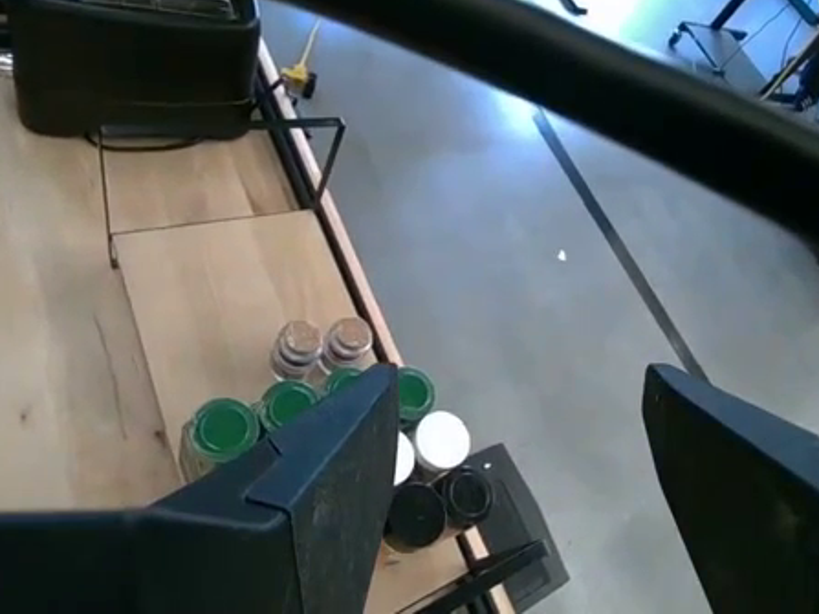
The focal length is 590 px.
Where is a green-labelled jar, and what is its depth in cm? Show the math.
Location: (414, 385)
Opposite edges: (415, 369), (415, 424)
Apparent span = 424 - 369 = 55 px
Real span: about 4.4 cm
Distance from the camera = focal length * real span / apparent span = 590 * 4.4 / 55 = 47.2 cm
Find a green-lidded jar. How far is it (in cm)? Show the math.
Location: (288, 396)
Opposite edges: (259, 417), (308, 385)
Apparent span = sqrt((308 - 259)^2 + (417 - 385)^2) = 59 px
Real span: about 4.0 cm
Distance from the camera = focal length * real span / apparent span = 590 * 4.0 / 59 = 40.0 cm
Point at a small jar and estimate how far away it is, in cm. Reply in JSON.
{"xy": [297, 349], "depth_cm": 50.3}
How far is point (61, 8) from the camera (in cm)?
51.6
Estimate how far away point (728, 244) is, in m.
2.529
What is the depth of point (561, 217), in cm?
215.8
